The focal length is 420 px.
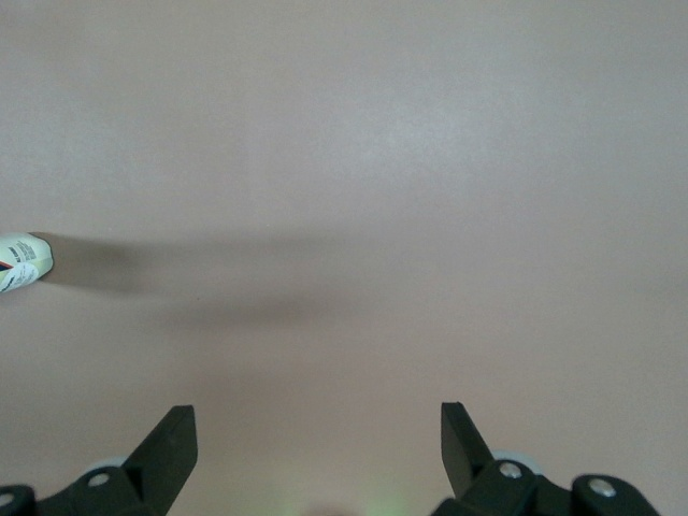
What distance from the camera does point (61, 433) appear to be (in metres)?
0.661

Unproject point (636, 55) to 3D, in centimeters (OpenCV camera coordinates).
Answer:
(39.4, -27.7, 55.9)

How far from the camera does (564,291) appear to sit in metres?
0.622

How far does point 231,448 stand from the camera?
2.193 feet

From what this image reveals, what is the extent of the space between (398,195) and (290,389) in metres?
0.341

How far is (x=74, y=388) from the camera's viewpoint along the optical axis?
646 millimetres

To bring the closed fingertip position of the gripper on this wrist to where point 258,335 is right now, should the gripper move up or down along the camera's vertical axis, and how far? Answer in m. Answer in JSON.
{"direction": "down", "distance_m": 0.056}

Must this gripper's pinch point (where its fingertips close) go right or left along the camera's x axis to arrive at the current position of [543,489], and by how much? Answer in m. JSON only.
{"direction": "right", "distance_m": 0.060}

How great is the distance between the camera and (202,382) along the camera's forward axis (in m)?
0.645

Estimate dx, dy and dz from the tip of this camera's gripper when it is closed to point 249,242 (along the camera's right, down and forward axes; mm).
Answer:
(-129, -85, 440)

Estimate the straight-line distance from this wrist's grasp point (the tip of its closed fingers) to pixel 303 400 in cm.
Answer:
51.8

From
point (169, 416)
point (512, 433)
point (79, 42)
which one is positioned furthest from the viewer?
point (512, 433)

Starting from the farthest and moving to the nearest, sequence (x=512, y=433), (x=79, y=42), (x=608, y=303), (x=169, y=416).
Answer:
(x=512, y=433), (x=608, y=303), (x=79, y=42), (x=169, y=416)

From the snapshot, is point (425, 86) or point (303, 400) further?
point (303, 400)

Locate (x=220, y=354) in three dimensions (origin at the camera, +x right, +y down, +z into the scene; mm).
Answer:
(-192, 145, 636)

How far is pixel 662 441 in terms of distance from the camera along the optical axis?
67.0cm

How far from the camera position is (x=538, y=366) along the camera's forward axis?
644 millimetres

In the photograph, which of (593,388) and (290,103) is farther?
(593,388)

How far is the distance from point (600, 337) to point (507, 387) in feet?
0.528

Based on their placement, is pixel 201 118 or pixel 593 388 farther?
pixel 593 388

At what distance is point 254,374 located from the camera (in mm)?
644

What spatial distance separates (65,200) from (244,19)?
358mm

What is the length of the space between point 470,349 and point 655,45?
0.491 meters

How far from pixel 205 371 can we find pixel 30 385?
0.277m

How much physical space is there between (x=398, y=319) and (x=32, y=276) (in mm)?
512

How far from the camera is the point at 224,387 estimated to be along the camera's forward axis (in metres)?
0.647

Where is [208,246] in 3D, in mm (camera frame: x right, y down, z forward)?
(-202, -19, 605)
